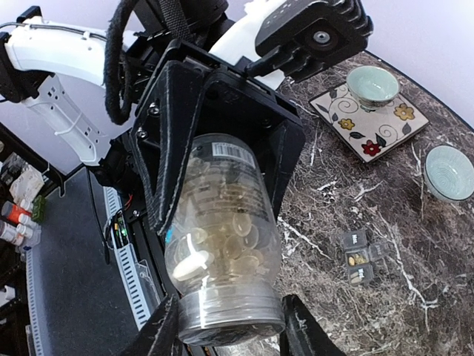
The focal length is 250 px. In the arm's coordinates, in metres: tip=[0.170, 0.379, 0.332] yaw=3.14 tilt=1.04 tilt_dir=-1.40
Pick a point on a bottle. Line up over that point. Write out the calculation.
Bottle: pixel (223, 251)
Where the gripper would land: (230, 307)
Gap right in the picture ≈ 0.003 m
Gap up in the picture ≈ 0.018 m
Picture right, in the arm's axes = (cos(yaw), sin(yaw)) = (cos(3.14), sin(3.14)) = (-1.000, 0.002)
Picture up, in the arm's axes = (-sin(yaw), cos(yaw)) = (-0.002, -1.000)
Move = gap right * picture right + gap up * picture up = 0.003 * (-1.000, 0.002) + 0.018 * (-0.002, -1.000) = (-0.003, -0.018) m
Goal = tip + move = (0.170, 0.379) + (-0.003, -0.018) = (0.167, 0.361) m
Distance to move = sqrt((-0.003)^2 + (-0.018)^2) = 0.018 m
Lined up to begin with (within 0.02 m)? 0.018 < 0.02, so yes
